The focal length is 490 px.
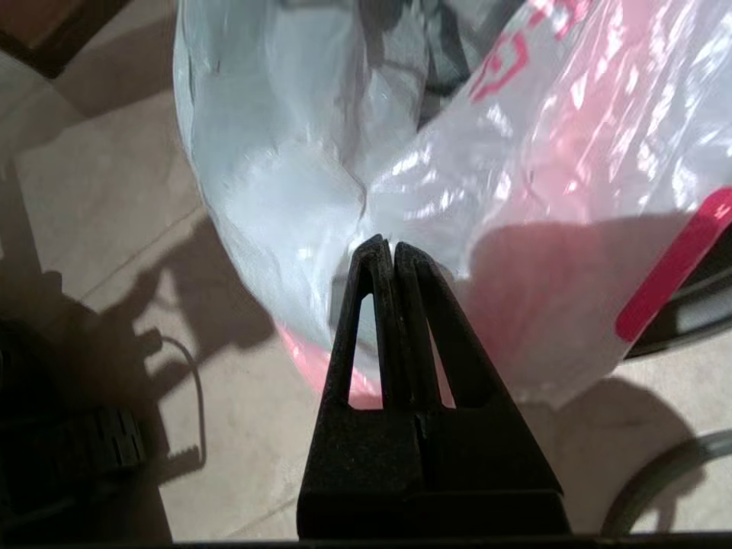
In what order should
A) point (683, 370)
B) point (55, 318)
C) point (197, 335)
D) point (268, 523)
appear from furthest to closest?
point (55, 318) > point (197, 335) > point (268, 523) > point (683, 370)

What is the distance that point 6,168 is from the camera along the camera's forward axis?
64.0cm

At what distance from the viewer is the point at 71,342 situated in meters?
0.55

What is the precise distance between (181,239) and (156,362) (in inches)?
5.18

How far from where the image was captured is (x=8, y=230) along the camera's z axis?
0.62m

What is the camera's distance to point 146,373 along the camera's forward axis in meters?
0.51

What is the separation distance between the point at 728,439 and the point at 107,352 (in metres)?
0.56

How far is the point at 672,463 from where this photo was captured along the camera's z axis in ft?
1.14

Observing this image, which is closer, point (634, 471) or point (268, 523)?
point (634, 471)

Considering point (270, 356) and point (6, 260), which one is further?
point (6, 260)

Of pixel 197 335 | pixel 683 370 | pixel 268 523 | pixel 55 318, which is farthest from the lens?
pixel 55 318

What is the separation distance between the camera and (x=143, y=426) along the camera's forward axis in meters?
0.50

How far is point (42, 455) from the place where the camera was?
381 millimetres

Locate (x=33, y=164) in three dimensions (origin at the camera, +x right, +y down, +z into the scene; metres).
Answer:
(-0.428, -0.142, 0.624)

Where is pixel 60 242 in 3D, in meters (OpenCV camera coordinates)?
(-0.368, -0.038, 0.584)

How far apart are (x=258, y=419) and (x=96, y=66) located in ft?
1.60

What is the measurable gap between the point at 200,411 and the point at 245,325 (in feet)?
0.32

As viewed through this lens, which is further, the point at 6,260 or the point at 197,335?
the point at 6,260

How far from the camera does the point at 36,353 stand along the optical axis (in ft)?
1.86

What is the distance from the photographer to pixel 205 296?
0.50 metres

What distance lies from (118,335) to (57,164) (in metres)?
0.25

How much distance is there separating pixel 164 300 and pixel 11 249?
0.26m

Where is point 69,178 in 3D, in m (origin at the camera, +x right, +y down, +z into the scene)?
(-0.364, -0.117, 0.597)
